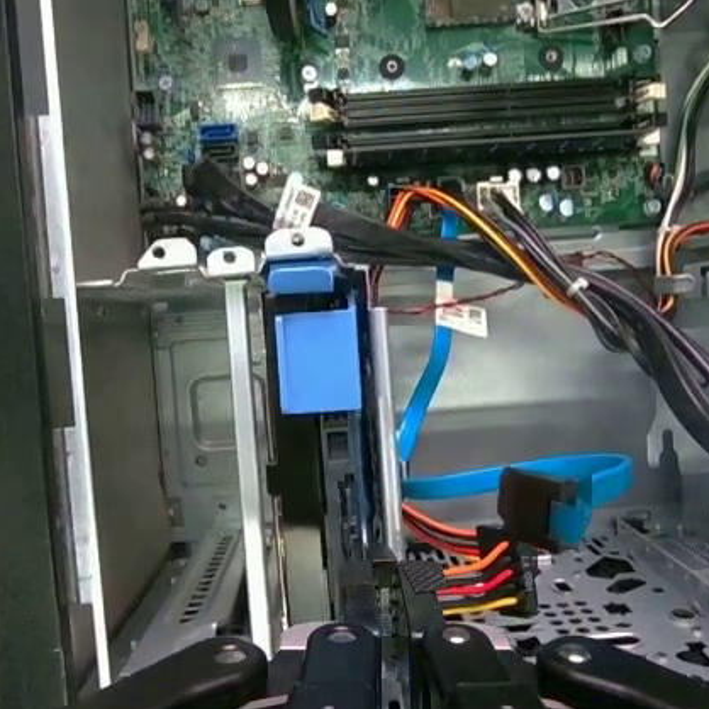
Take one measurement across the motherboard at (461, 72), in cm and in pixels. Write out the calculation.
Physical size ≈ 24.5 cm
Edge pixels: (133, 72), (655, 72)
Size in pixels = 655 - 133 = 522 px
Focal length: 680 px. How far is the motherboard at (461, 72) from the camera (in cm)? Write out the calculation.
Depth = focal length · physical size / size in pixels = 680 · 24.5 / 522 = 31.9 cm
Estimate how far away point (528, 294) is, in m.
0.34
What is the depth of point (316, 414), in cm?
18.1
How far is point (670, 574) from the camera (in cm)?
26.9
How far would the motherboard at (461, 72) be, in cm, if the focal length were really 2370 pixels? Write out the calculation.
Depth = focal length · physical size / size in pixels = 2370 · 24.5 / 522 = 111.2 cm
